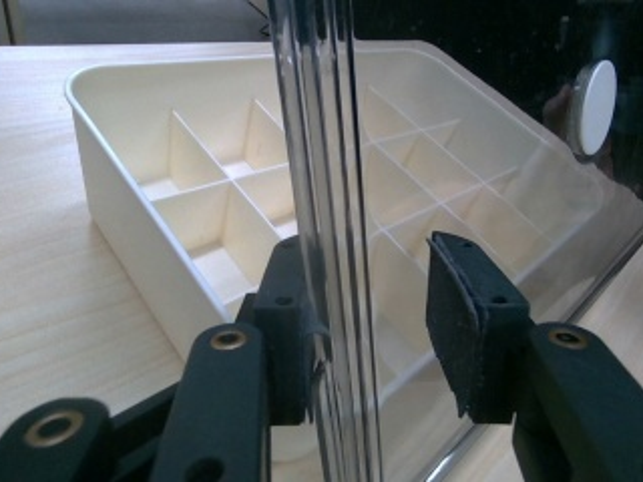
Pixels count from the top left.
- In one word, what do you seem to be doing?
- Grasping
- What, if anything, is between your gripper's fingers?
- The edge of a clear, see-through panel is between my fingers, though I can't tell whether they are gripping it.
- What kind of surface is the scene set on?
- A light wood-look tabletop
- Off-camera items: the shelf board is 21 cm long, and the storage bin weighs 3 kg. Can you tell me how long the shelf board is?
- The shelf board is 21 cm long.
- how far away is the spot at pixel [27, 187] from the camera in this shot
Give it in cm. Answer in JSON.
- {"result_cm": 24.3}
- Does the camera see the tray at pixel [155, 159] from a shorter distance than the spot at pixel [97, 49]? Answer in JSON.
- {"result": true}
